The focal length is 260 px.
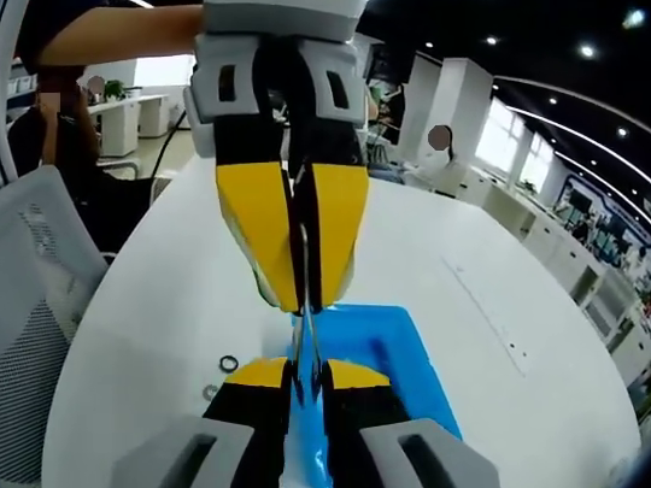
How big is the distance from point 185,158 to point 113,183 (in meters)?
2.189

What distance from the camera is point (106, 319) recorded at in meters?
0.187

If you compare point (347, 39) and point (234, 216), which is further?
point (347, 39)

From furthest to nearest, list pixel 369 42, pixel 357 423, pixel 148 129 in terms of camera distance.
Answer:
pixel 369 42
pixel 148 129
pixel 357 423

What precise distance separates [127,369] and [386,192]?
76.6cm

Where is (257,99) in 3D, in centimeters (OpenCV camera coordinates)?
(-2.5, -5.6, 8.4)

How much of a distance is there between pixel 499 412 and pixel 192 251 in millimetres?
469

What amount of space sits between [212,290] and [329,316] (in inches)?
5.62

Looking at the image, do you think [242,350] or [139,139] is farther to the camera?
[139,139]

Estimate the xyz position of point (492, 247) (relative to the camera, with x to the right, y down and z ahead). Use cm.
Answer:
(50.8, 1.0, 65.6)

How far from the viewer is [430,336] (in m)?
0.305

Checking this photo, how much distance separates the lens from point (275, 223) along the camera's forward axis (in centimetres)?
7.5

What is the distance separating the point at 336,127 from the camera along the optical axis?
0.092 meters

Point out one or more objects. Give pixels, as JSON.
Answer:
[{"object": "tweezers", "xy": [310, 325]}]

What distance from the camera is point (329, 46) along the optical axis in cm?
10.6

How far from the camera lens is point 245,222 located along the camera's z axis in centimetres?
7.2

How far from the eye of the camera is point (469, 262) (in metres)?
0.525

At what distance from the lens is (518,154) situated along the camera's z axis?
12.890ft
